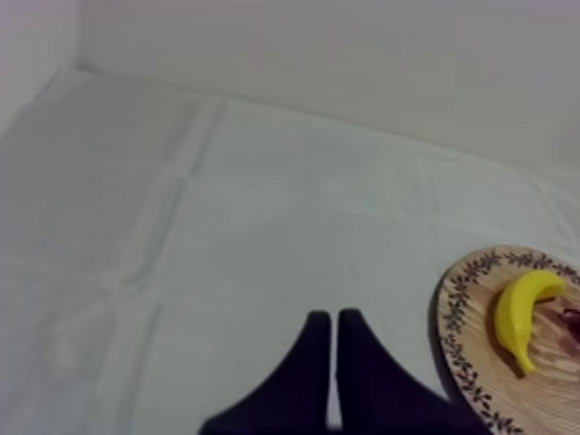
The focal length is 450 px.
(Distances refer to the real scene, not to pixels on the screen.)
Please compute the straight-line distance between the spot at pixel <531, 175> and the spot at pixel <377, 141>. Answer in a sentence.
The straight-line distance between the spot at pixel <531, 175> and the spot at pixel <377, 141> is 29.8cm.

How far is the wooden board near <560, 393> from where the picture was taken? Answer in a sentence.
The estimated depth of the wooden board near <560, 393> from the camera is 33.0cm.

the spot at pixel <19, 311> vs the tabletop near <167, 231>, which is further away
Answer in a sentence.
Of the spot at pixel <19, 311> and the tabletop near <167, 231>, the one with the larger depth is the tabletop near <167, 231>.

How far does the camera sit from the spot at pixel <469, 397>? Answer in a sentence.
From where the picture was taken, the spot at pixel <469, 397> is about 30.9cm away.

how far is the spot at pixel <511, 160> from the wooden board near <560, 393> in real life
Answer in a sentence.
The Euclidean distance from the wooden board near <560, 393> to the spot at pixel <511, 160> measures 47.3cm.

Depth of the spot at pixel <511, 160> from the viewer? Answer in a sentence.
The distance between the camera and the spot at pixel <511, 160> comes out to 70.0cm.

